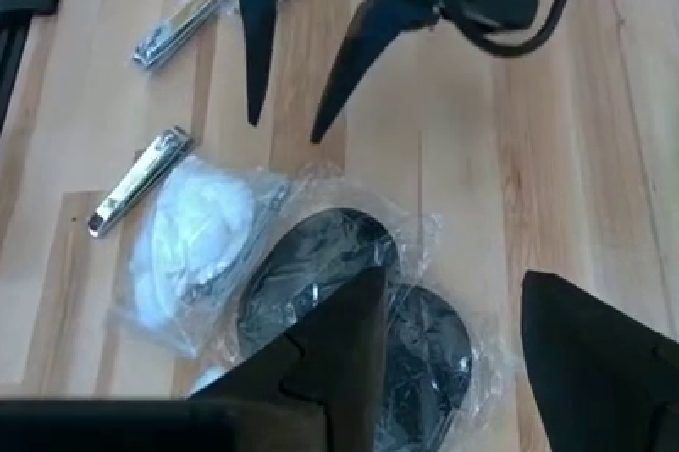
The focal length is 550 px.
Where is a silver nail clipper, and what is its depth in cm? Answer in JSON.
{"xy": [139, 180], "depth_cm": 32.4}
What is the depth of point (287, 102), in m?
0.340
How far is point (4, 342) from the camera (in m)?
0.306
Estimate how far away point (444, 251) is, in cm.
29.5
